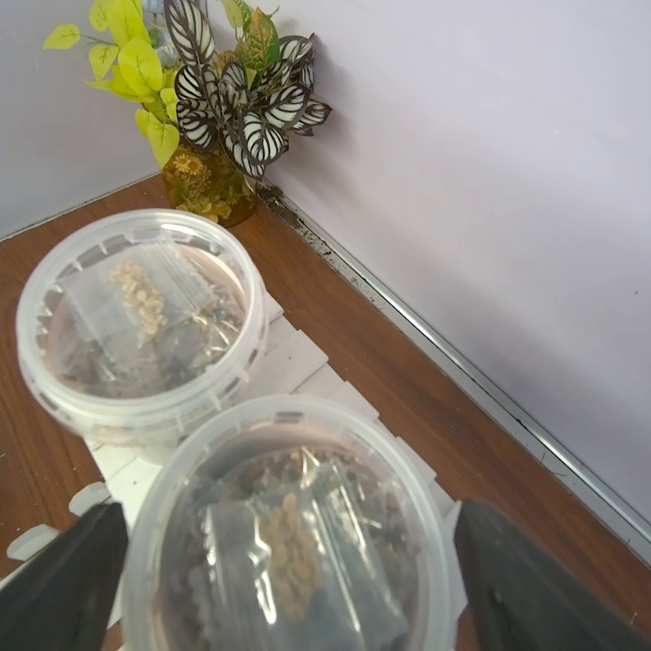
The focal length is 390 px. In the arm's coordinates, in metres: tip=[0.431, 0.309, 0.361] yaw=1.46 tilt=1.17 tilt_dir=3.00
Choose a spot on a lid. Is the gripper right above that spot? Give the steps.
Lid: at (252, 424)
Going straight down, the gripper lands at: (253, 626)
Error right in the picture ≈ -0.012 m
Error up in the picture ≈ 0.018 m
Picture right, in the arm's axes = (cos(yaw), sin(yaw)) = (cos(1.46), sin(1.46)) = (0.111, 0.994)
Picture up, in the arm's axes = (-sin(yaw), cos(yaw)) = (-0.994, 0.111)
Move = error right · picture right + error up · picture up = -0.012 · (0.111, 0.994) + 0.018 · (-0.994, 0.111) = (-0.019, -0.010) m
Goal = tip + move = (0.431, 0.309) + (-0.019, -0.010) = (0.412, 0.299) m
Length of the move = √((-0.019)² + (-0.010)²) = 0.021 m
Lined up (within 0.02 m)? 0.021 ≥ 0.02, so no
